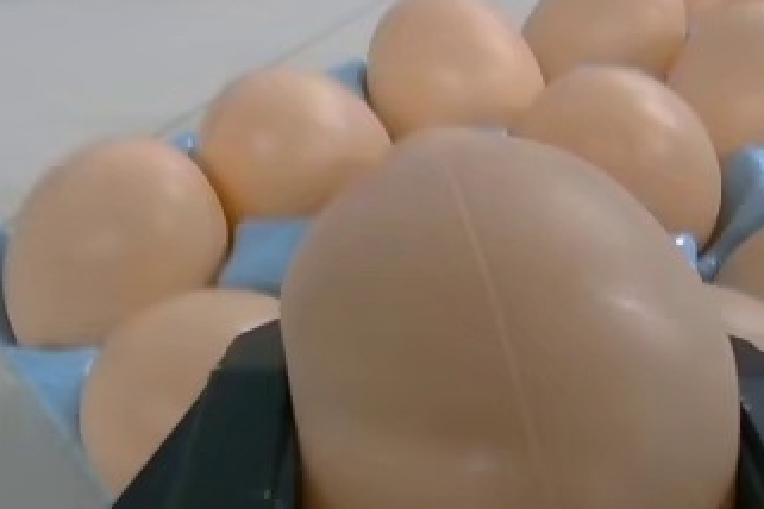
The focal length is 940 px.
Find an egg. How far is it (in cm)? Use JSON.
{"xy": [508, 357], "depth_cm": 6.7}
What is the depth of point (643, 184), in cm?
18.8
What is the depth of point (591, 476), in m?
0.066
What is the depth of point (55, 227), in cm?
15.5
